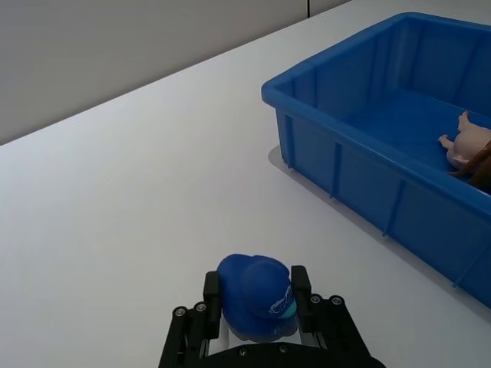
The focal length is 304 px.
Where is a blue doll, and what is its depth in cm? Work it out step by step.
Location: (253, 292)
Edge pixels: (222, 301), (293, 292)
Apparent size = √((293 - 222)² + (301 - 292)²) = 72 px
Actual size ≈ 3.8 cm
Distance = focal length × actual size / apparent size = 304 × 3.8 / 72 = 16.0 cm
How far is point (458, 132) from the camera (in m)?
0.250
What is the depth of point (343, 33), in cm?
43.6
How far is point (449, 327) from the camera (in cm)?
15.6
